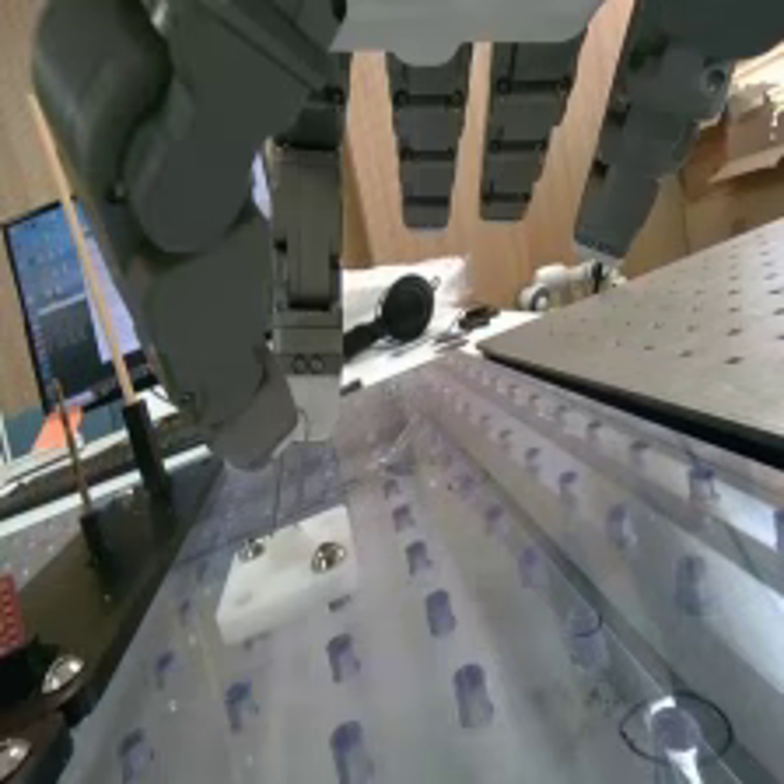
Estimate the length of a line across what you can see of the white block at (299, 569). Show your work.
Real span ≈ 3.9 cm
Opposite edges: (222, 600), (352, 548)
Span in pixels = √((352 - 222)² + (600 - 548)²) = 140 px
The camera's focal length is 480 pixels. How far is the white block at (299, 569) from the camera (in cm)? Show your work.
Depth = focal length · real span / span in pixels = 480 · 3.9 / 140 = 13.4 cm
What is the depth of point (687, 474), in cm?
12.9
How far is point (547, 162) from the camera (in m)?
2.828
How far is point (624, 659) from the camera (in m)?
0.086
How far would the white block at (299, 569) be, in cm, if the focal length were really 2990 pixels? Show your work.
Depth = focal length · real span / span in pixels = 2990 · 3.9 / 140 = 83.3 cm
